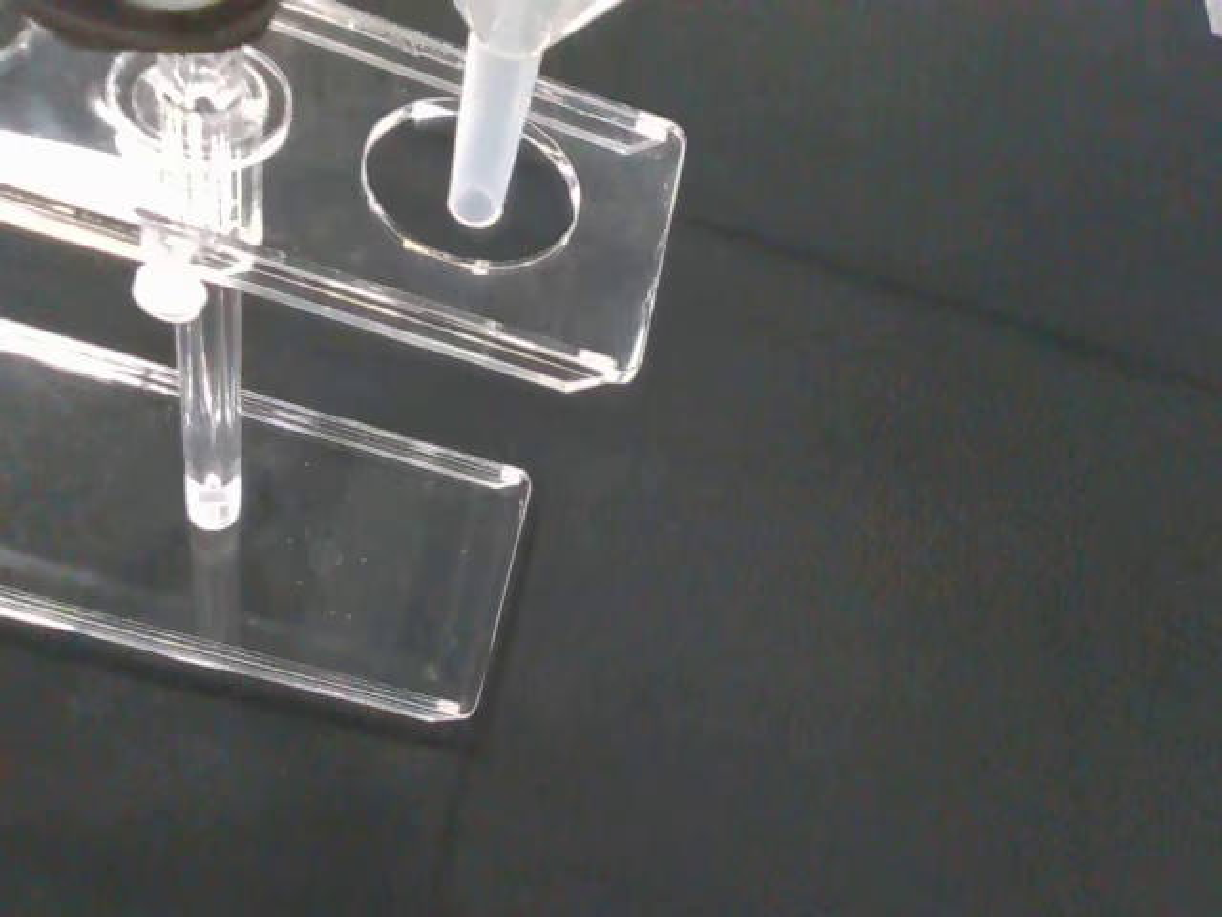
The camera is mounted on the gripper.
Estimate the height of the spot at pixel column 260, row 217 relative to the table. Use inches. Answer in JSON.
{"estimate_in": 7.2}

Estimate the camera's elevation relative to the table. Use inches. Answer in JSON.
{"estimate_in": 14.6}

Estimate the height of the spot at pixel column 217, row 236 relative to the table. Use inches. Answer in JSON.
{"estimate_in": 7.2}

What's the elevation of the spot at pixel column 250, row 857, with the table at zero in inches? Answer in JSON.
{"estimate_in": 0.0}

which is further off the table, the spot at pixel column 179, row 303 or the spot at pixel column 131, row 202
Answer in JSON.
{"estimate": "spot at pixel column 131, row 202"}

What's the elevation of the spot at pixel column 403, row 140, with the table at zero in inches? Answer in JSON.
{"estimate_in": 7.3}

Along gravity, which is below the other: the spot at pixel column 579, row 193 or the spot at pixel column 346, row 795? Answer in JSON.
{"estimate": "spot at pixel column 346, row 795"}

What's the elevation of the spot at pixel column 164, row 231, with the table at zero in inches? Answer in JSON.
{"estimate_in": 7.2}

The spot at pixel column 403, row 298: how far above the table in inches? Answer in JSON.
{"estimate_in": 7.3}

